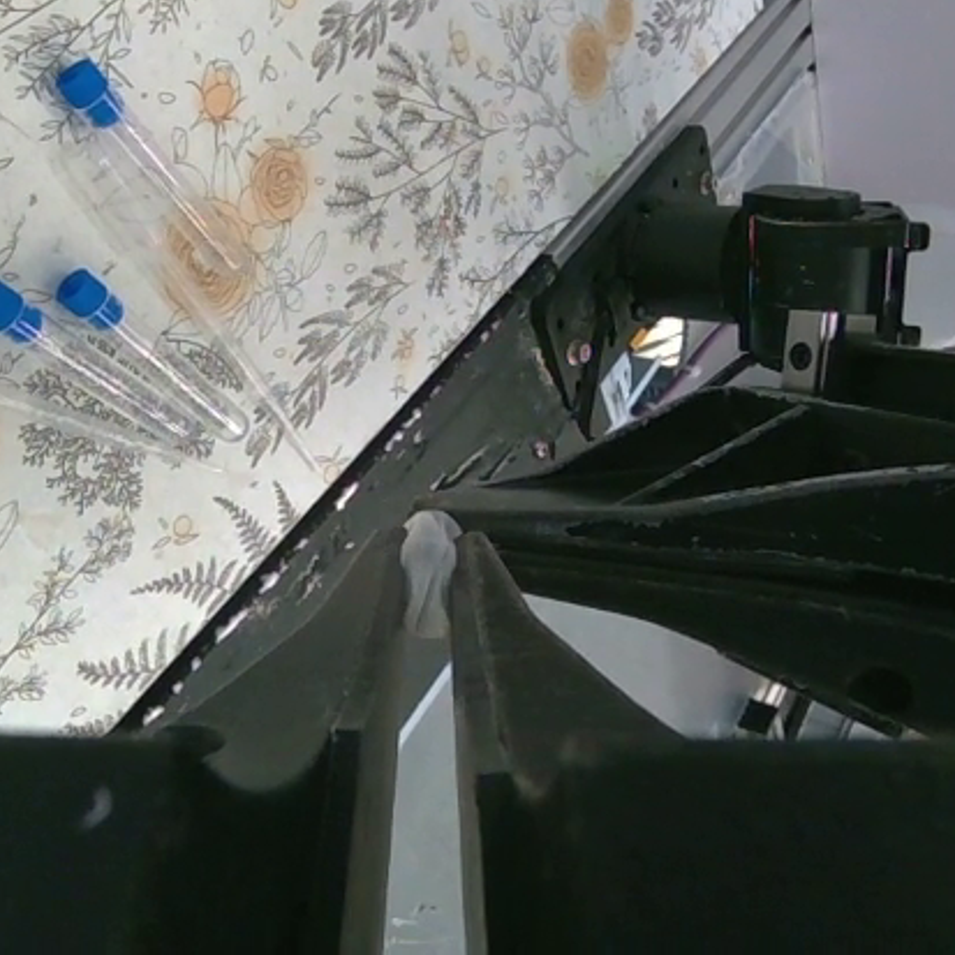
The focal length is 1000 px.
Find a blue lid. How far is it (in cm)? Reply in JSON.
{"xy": [89, 93], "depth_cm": 28.1}
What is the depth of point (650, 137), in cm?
57.5
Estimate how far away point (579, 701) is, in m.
0.081
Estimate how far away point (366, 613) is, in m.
0.102
